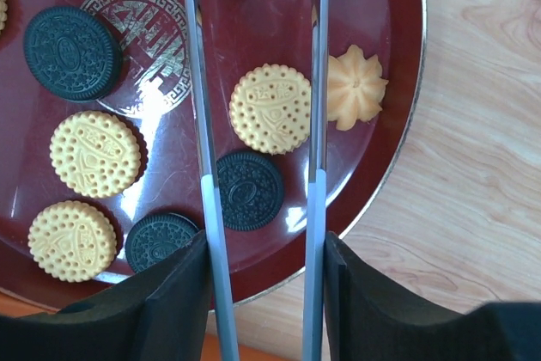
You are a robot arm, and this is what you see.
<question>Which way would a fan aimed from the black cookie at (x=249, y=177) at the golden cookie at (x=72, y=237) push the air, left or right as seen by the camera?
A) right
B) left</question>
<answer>B</answer>
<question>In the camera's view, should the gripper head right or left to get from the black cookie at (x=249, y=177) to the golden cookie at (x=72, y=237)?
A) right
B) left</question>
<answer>B</answer>
